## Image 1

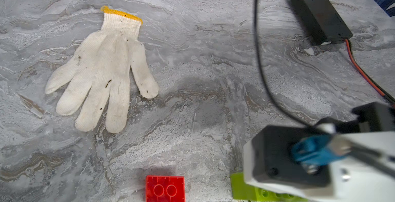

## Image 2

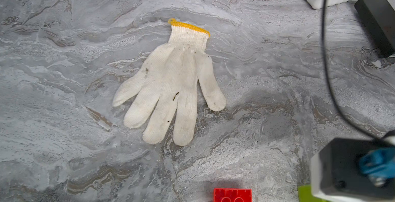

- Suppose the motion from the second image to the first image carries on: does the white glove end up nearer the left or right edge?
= left
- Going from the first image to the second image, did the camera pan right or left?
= left
